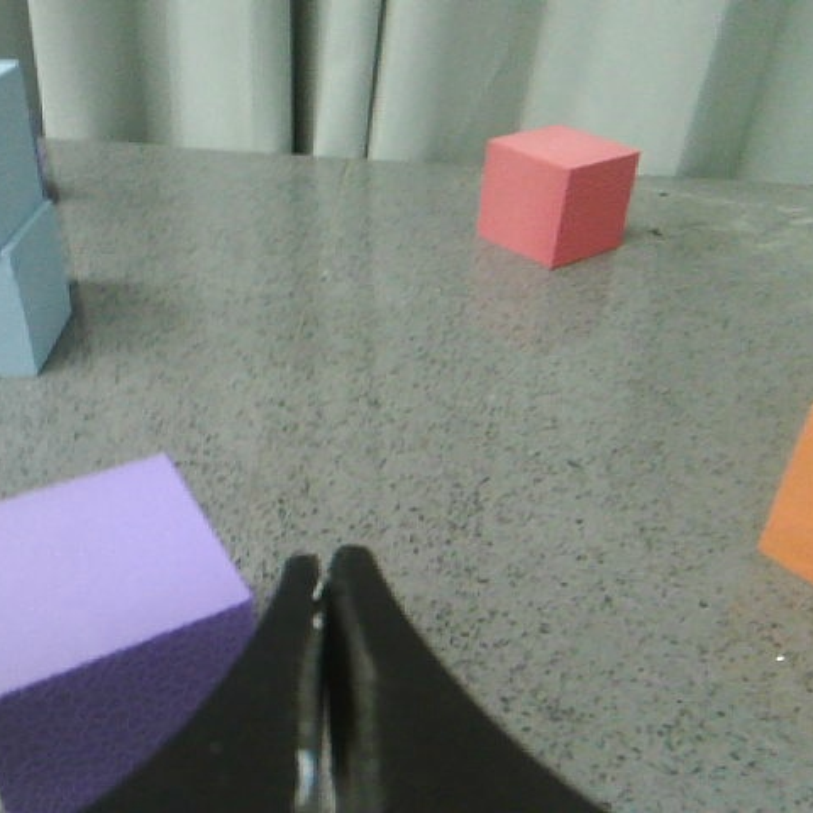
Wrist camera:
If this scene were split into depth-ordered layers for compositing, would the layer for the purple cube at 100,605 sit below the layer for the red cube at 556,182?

no

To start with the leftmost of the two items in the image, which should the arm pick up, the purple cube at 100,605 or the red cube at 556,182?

the purple cube

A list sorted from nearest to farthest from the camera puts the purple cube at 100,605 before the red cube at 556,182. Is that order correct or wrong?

correct

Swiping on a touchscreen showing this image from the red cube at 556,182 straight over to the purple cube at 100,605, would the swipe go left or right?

left

